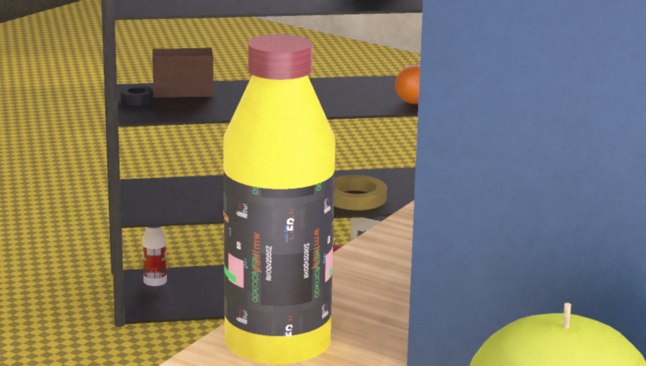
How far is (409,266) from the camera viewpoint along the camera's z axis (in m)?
0.841

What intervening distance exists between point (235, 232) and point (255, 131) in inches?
2.06

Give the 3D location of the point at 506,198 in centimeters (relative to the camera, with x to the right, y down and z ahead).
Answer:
(8.2, 0.7, 67.9)

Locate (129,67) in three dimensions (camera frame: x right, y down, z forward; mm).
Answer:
(-531, -317, 4170)

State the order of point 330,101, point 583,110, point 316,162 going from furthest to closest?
point 330,101 > point 316,162 > point 583,110

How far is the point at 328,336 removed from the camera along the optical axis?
2.460 feet

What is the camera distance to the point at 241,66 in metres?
4.195

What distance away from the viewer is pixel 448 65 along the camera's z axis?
2.201 feet

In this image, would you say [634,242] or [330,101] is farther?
[330,101]

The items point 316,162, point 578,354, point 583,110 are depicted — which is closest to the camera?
point 578,354

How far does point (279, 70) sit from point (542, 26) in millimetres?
123

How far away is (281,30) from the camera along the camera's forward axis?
4542 millimetres

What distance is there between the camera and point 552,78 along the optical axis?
0.650 metres

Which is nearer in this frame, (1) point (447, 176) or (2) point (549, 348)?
(2) point (549, 348)

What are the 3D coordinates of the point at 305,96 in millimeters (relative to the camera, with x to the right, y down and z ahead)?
(-8, -40, 701)

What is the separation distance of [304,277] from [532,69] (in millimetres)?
152

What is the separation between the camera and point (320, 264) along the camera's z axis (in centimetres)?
72.5

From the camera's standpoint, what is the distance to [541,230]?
67.6cm

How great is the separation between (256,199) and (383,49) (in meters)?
3.700

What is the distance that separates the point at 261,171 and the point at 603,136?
0.515ft

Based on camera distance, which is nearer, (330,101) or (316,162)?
(316,162)

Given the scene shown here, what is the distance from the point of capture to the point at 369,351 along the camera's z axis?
74.7 cm

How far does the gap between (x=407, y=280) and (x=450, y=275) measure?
120 millimetres
